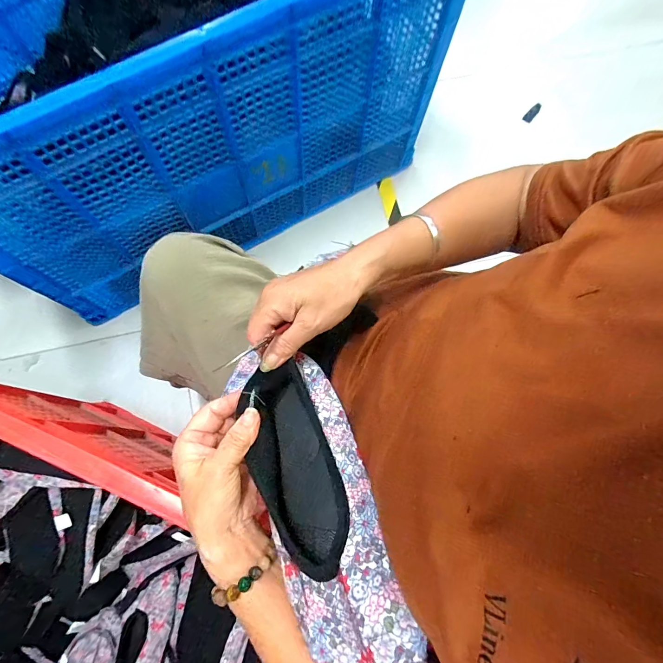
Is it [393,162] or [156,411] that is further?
[393,162]

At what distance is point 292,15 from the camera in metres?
0.607

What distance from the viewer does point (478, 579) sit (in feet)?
0.598

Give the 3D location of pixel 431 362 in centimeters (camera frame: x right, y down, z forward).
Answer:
(6.9, 2.3, 26.1)

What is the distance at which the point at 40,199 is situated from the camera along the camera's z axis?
605 millimetres

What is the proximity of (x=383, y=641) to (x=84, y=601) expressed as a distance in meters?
0.769

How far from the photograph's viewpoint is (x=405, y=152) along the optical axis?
1055 millimetres

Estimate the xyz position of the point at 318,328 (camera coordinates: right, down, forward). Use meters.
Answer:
(-0.011, -0.001, 0.293)

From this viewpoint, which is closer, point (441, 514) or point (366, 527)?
point (441, 514)

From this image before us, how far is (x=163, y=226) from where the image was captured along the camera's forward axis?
2.634 feet

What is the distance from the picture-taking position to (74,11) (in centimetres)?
78.7

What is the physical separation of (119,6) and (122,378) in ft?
2.788

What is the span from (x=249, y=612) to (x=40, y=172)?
26.86 inches

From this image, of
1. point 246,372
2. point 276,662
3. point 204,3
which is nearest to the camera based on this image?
point 276,662

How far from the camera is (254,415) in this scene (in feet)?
0.936

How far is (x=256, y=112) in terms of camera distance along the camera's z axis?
71.1cm

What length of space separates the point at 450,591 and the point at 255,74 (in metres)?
0.761

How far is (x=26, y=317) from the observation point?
3.110 feet

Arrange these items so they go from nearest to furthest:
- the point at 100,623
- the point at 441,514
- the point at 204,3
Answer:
1. the point at 441,514
2. the point at 100,623
3. the point at 204,3

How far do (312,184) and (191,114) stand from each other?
1.256 ft

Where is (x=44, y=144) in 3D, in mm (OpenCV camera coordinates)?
(-425, -275, 535)

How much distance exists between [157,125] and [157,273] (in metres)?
0.382

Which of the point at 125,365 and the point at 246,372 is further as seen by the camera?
the point at 125,365
